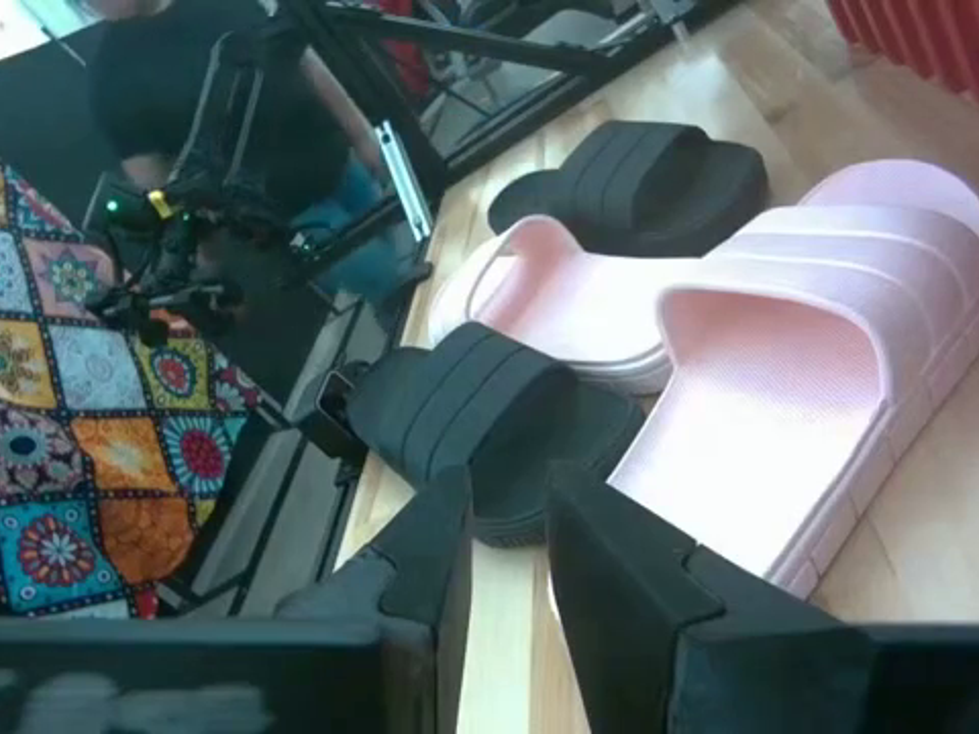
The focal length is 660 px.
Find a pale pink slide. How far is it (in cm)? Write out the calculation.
Pixel: (796, 418)
Endpoints: (694, 268), (921, 427)
Size in pixels = √((921 - 694)² + (427 - 268)²) = 277 px
True size ≈ 9.7 cm
Distance = focal length · true size / size in pixels = 660 · 9.7 / 277 = 23.1 cm
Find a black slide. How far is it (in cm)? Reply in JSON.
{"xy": [655, 190], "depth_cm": 39.9}
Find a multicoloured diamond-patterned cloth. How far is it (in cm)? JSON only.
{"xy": [17, 439], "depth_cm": 211.9}
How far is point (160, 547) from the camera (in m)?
2.371
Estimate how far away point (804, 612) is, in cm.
6.0
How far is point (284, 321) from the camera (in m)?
3.363
